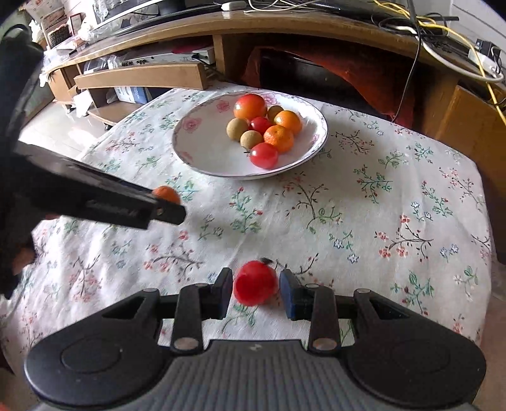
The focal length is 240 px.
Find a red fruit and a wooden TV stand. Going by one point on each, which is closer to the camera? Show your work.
Red fruit: pixel (255, 287), depth ≈ 13.3 cm
Wooden TV stand: pixel (284, 28), depth ≈ 26.6 cm
Comparison: 13.3 < 26.6
Closer: red fruit
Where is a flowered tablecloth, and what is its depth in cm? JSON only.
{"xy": [348, 202], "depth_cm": 22.1}
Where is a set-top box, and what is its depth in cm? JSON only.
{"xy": [167, 58], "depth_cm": 41.3}
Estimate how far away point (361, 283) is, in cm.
17.5
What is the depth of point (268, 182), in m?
0.24
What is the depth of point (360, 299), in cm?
8.2
